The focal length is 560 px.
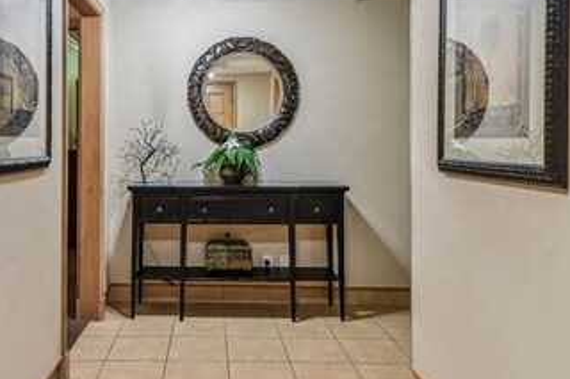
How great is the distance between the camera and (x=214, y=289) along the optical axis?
4.18 metres

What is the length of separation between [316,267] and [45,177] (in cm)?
235

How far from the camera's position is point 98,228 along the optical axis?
3605mm

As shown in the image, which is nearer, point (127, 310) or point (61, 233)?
point (61, 233)

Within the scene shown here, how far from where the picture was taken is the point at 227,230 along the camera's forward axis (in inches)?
164

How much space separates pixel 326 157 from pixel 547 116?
8.51ft

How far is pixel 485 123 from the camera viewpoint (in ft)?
6.55

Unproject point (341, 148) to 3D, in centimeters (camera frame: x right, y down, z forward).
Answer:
(39, -31, 420)

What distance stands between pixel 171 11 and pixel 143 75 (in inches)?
20.1

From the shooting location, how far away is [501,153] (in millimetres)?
1887

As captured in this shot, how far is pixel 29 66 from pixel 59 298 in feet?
3.80

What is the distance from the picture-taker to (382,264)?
170 inches

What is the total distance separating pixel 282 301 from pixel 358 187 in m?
0.99

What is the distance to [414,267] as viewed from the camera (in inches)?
109

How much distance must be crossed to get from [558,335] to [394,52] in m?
2.83

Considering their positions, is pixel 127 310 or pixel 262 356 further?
pixel 127 310

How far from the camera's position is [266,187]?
3.67 metres

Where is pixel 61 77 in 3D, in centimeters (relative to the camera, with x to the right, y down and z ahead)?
(-106, -53, 251)

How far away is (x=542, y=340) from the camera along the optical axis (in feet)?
5.79

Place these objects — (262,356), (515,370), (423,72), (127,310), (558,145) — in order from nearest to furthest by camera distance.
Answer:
(558,145)
(515,370)
(423,72)
(262,356)
(127,310)

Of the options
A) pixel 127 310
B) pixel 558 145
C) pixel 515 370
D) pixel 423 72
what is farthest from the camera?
pixel 127 310

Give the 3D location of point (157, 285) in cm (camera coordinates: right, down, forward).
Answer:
(-94, 69, 411)

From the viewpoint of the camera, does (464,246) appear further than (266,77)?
No
